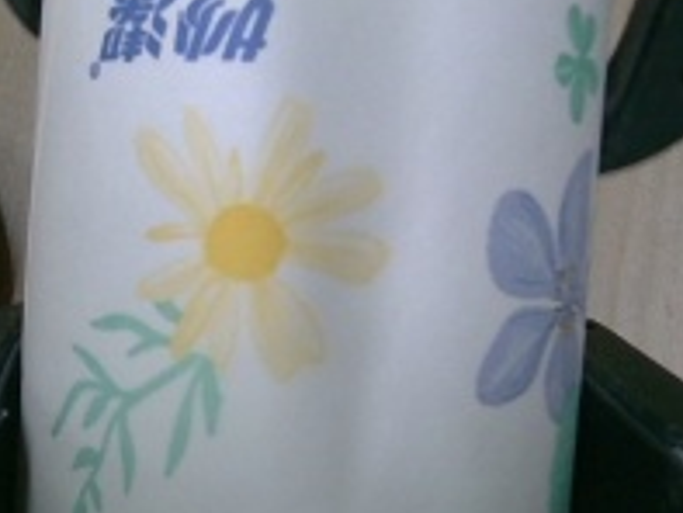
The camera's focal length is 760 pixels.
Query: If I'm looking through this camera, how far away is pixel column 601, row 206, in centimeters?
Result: 15.1 centimeters.
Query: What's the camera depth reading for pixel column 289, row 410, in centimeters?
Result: 4.9 centimeters.
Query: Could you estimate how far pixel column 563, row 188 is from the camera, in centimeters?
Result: 5.8 centimeters.
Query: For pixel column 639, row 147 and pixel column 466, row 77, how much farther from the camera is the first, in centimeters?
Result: 2.7 centimeters.
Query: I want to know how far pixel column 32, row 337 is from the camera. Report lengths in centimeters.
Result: 5.9 centimeters.
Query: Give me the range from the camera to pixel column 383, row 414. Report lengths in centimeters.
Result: 5.1 centimeters.
